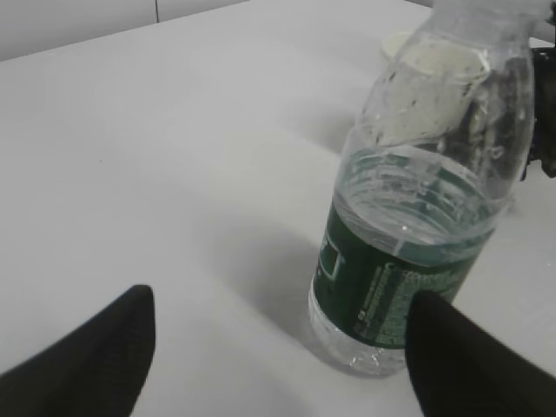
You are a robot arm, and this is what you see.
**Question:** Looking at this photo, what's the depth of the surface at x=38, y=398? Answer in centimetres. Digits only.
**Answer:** 6.9

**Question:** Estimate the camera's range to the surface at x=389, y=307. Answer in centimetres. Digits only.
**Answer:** 14.2

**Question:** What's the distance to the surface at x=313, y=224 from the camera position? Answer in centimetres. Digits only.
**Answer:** 24.4

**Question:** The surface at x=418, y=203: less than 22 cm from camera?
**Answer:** yes

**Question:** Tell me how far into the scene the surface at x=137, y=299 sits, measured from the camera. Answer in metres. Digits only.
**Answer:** 0.111

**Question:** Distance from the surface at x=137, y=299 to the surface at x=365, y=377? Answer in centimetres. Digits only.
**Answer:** 10.8

